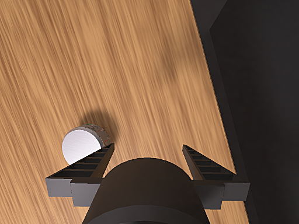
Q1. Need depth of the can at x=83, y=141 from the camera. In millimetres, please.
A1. 233 millimetres

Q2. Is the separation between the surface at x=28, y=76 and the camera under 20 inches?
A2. yep

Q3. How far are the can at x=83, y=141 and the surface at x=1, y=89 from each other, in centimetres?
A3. 23.5 centimetres

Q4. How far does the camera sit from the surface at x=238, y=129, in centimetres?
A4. 80.3 centimetres

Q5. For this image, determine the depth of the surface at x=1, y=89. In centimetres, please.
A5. 28.8 centimetres

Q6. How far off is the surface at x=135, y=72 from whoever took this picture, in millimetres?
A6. 238 millimetres

